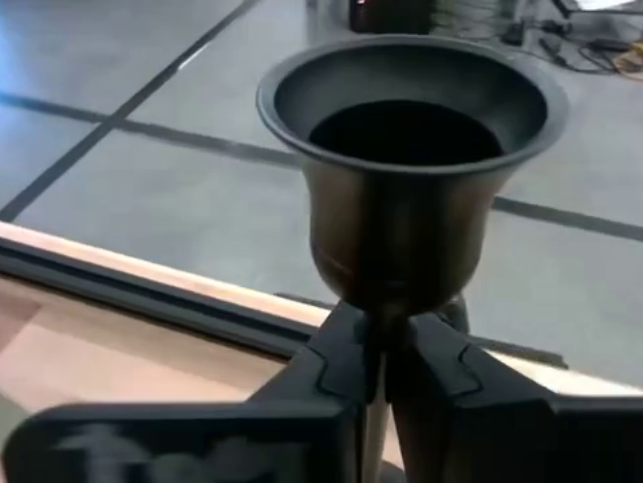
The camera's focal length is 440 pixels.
[INFO] pixel column 166, row 154 camera distance: 1.70 meters
[INFO] pixel column 137, row 89 observed depth: 2.00 meters
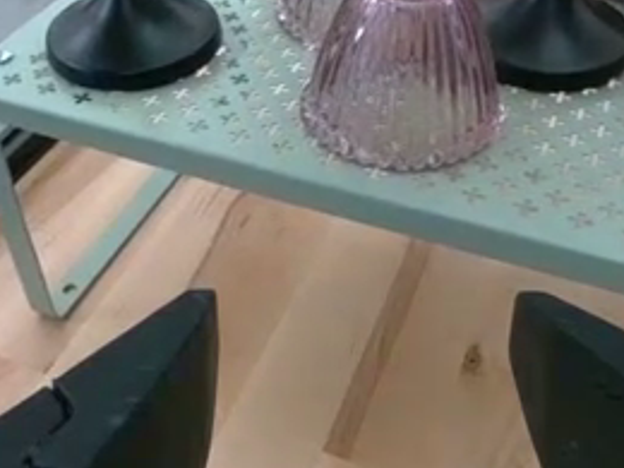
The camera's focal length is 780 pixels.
[INFO] pixel column 73, row 255 camera distance: 0.41 meters
[INFO] pixel column 260, row 75 observed depth: 0.29 meters
